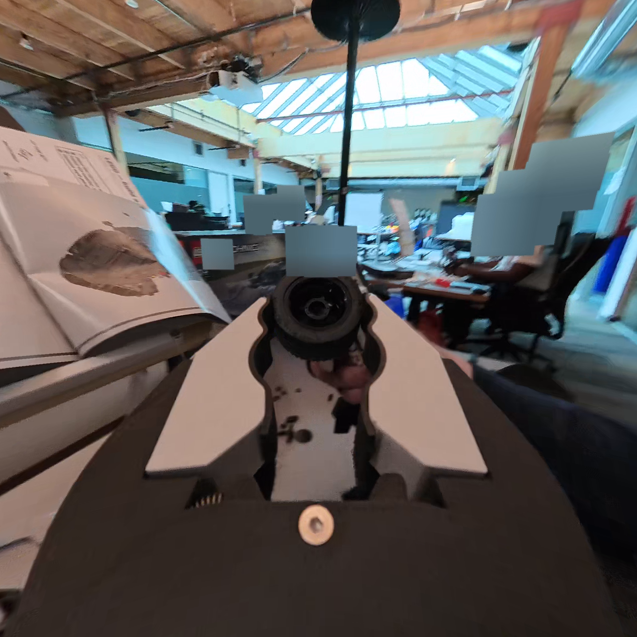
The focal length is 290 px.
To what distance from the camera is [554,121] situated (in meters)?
5.104

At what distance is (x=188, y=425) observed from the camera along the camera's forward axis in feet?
0.229

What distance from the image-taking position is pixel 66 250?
0.255 m

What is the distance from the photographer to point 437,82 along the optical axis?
487.8 cm

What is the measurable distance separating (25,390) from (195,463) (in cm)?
21.7

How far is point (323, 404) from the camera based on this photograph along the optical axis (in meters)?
0.477

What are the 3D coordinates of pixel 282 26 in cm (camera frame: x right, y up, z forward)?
(-48.8, 385.4, 393.7)

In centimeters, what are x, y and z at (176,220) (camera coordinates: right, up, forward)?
(-158.7, 107.1, 321.3)

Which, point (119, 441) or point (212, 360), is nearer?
point (119, 441)

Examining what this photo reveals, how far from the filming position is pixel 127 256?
0.280 metres

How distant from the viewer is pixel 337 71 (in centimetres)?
394.3

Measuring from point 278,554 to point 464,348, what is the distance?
2.547 metres

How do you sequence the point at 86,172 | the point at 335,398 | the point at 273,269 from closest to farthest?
the point at 86,172, the point at 335,398, the point at 273,269

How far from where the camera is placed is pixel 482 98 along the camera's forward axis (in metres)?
4.836

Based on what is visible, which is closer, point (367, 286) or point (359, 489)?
point (367, 286)

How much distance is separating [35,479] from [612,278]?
5523 mm

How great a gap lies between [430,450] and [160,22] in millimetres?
6047

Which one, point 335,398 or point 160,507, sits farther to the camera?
point 335,398

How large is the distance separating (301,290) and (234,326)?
0.139 feet

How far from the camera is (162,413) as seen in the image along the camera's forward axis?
0.073 metres

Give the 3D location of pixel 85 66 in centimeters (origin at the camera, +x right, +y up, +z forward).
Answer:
(-390.9, 419.9, 493.7)

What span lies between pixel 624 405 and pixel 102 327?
104.84 inches

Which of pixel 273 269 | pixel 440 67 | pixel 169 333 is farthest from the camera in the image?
pixel 440 67
